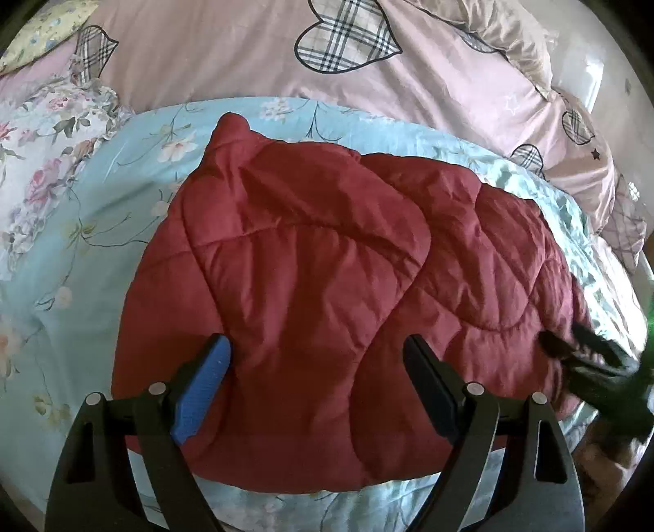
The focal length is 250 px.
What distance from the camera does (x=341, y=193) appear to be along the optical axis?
17.3 centimetres

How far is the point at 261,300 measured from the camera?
128 millimetres

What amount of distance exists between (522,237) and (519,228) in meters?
0.011

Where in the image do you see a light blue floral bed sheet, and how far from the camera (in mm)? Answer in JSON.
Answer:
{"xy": [102, 213], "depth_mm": 253}

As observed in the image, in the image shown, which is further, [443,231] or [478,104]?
[478,104]

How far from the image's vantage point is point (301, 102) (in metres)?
0.398

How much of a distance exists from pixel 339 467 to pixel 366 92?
541mm

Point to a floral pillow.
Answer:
[45, 135]

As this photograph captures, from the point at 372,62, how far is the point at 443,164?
0.293m

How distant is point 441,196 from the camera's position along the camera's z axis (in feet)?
0.663

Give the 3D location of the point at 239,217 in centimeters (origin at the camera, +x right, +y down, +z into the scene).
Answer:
(-5.1, -3.4, 16.2)

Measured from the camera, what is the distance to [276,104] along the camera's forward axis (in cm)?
38.5

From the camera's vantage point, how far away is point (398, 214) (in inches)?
6.99

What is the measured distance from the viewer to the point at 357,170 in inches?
8.01

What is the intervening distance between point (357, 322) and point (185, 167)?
0.339 m

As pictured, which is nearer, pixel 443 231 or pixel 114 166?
pixel 443 231

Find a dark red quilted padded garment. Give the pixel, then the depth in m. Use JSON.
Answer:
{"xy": [327, 295], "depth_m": 0.133}

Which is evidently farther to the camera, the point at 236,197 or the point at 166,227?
the point at 236,197

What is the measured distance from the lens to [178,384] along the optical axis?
0.072 meters

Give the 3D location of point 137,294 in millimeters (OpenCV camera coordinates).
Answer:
(-108, 16, 125)
